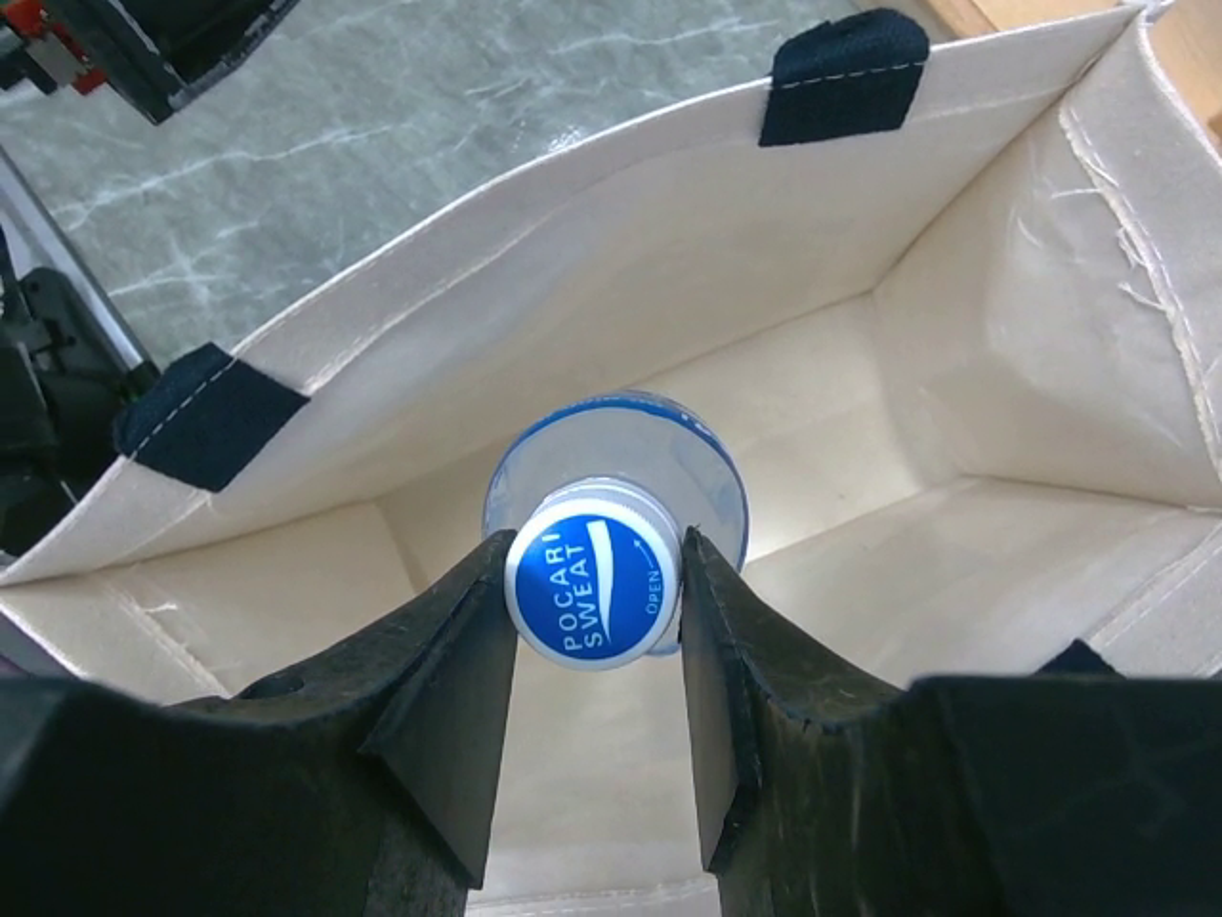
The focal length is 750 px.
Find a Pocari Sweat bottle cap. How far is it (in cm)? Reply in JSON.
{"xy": [592, 572], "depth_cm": 12.7}
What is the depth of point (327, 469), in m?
0.27
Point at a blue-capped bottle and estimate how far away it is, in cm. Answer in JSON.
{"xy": [600, 488], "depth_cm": 13.5}
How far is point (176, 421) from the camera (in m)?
0.19
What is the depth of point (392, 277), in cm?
19.7
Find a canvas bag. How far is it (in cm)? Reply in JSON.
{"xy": [940, 325], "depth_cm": 32.9}
